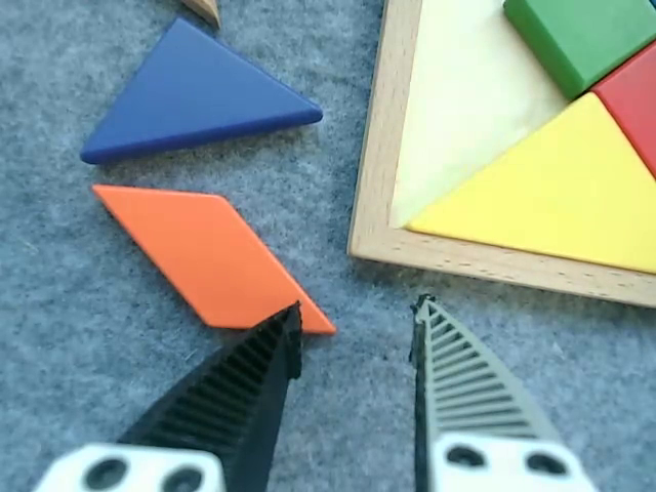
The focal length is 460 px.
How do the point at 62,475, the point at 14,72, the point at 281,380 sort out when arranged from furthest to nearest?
1. the point at 14,72
2. the point at 281,380
3. the point at 62,475

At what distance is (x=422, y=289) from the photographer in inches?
5.30

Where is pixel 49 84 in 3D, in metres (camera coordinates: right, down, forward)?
(-0.078, -0.045, 0.130)

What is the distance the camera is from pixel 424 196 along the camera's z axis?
13.4 centimetres

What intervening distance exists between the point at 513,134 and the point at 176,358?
0.381ft

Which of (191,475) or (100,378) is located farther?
(100,378)

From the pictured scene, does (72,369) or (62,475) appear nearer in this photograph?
(62,475)

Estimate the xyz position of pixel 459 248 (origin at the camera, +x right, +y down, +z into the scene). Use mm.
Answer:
(36, 0, 127)

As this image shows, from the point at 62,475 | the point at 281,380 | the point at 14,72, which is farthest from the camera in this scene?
the point at 14,72

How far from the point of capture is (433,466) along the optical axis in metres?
0.07

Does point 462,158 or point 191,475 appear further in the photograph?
point 462,158

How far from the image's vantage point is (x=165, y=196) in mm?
122

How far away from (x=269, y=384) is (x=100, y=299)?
0.06 meters

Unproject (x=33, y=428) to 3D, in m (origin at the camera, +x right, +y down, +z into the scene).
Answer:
(-0.078, 0.048, 0.123)

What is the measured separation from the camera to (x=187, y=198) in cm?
12.2

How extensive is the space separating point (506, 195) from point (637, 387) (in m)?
0.07

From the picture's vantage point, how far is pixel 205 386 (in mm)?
93

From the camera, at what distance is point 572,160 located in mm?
130

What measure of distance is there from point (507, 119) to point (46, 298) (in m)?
0.14

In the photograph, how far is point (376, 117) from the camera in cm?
12.8

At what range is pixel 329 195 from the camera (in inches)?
5.29
